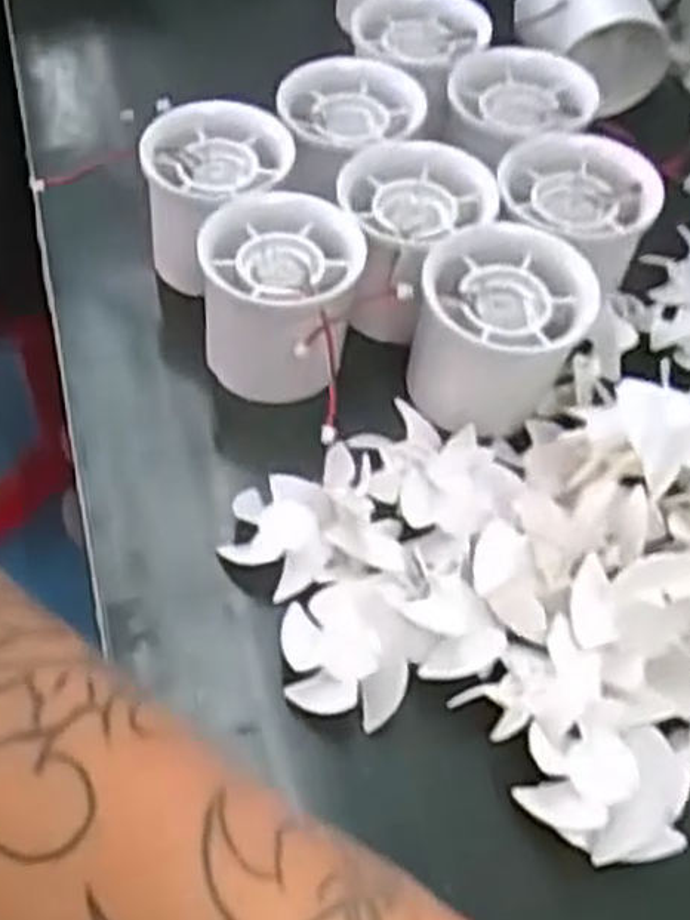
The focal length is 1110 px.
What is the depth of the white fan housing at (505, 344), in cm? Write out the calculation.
Edges: (503, 221), (503, 438)
Real size ≈ 7.3 cm
Size in pixels = 438 - 221 = 217 px
Distance from the camera = focal length * real size / size in pixels = 1110 * 7.3 / 217 = 37.3 cm
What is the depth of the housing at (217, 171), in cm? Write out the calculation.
Edges: (198, 101), (198, 297)
Real size ≈ 7.7 cm
Size in pixels = 297 - 101 = 196 px
Distance from the camera = focal length * real size / size in pixels = 1110 * 7.7 / 196 = 43.6 cm
